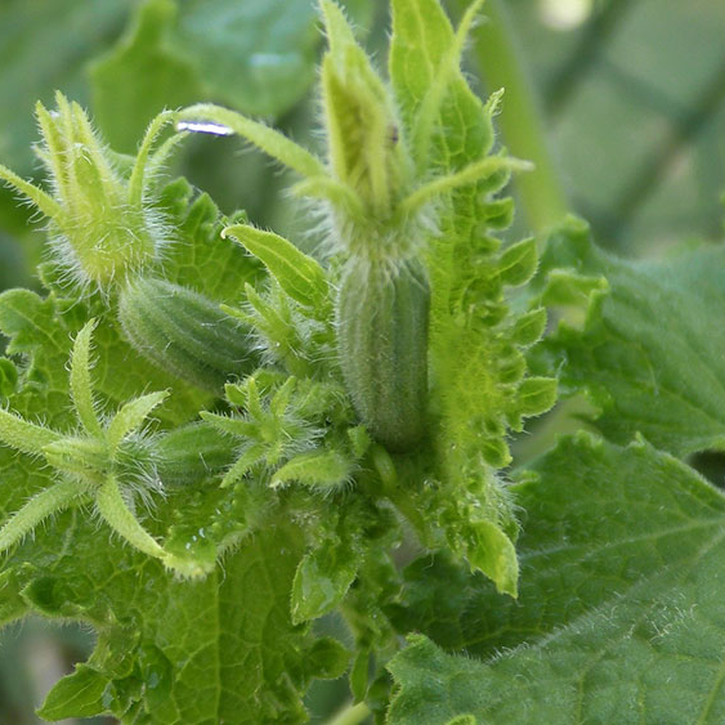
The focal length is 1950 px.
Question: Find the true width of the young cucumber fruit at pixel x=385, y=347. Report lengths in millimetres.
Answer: Somewhere near 6 mm.

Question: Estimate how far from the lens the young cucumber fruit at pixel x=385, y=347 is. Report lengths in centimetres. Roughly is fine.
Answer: It's roughly 14 cm from the lens.

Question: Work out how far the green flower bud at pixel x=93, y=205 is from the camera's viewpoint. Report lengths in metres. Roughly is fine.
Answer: The camera is 0.15 m from the green flower bud at pixel x=93, y=205.

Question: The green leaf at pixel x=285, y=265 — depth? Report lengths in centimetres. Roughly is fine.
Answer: That's 14 cm.

